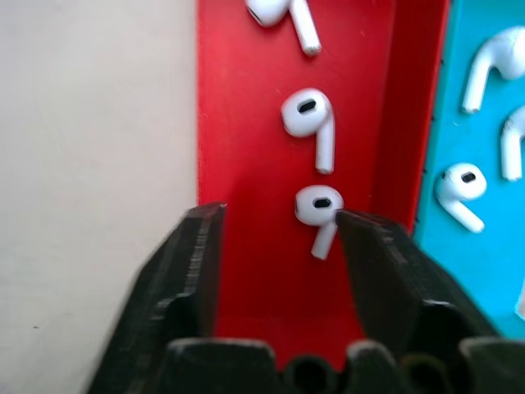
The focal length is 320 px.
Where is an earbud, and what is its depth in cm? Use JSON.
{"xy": [307, 112], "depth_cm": 11.3}
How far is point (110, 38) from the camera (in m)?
0.11
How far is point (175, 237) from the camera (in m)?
0.07
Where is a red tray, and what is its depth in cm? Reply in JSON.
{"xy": [277, 272], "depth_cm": 13.4}
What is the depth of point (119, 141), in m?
0.12
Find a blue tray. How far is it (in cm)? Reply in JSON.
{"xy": [486, 260], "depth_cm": 14.1}
